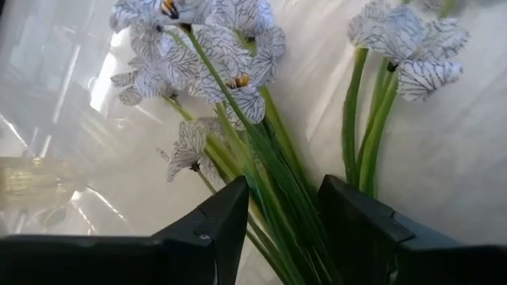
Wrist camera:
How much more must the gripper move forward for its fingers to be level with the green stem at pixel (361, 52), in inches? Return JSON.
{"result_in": 0.5}
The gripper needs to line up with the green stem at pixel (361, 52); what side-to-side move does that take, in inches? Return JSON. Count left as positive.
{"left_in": -1.3}
